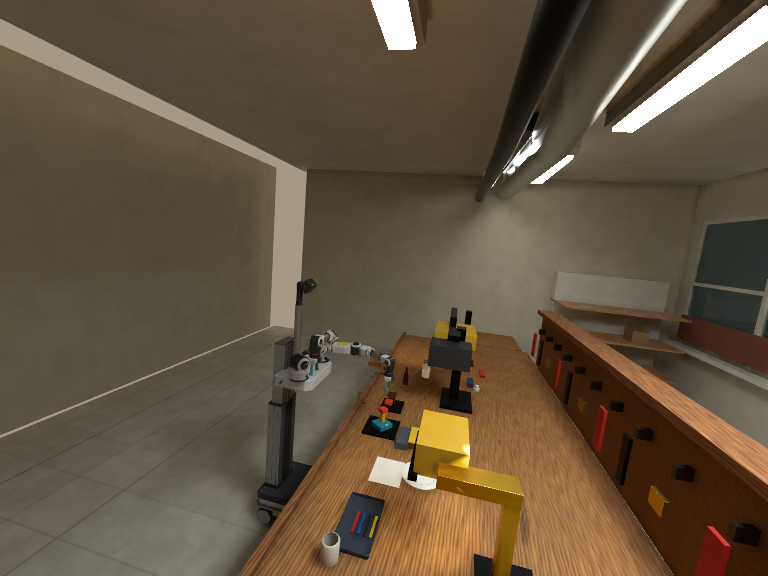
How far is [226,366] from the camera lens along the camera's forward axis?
5046mm

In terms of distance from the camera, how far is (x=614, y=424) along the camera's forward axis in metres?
2.065

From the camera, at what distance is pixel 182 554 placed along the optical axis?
210.9cm

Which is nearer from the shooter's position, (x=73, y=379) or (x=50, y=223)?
(x=50, y=223)

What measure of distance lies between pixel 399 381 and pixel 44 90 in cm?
439.9

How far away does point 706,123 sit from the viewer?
2.945 metres

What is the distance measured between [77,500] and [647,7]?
4.373 meters

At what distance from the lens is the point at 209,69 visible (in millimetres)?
2771

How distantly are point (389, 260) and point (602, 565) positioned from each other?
5.268 meters

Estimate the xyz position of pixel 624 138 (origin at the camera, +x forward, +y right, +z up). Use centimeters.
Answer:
(346.9, 257.6, 160.2)

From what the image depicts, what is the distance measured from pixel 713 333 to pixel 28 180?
7969 millimetres

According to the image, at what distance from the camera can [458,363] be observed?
253.0 centimetres

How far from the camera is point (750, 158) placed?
3.725 metres

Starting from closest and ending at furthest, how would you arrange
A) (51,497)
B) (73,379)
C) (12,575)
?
(12,575)
(51,497)
(73,379)

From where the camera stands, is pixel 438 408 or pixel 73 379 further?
pixel 73 379

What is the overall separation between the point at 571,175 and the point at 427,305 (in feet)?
10.592

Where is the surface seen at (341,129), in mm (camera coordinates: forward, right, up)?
(3990, -524, 1953)

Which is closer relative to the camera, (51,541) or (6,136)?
(51,541)

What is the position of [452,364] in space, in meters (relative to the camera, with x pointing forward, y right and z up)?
(2.541, 0.538, -0.600)

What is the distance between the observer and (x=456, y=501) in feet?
5.719

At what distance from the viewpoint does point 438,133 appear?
382.5 cm

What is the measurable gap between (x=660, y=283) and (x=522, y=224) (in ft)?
7.389

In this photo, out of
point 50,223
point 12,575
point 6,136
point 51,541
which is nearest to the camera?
point 12,575
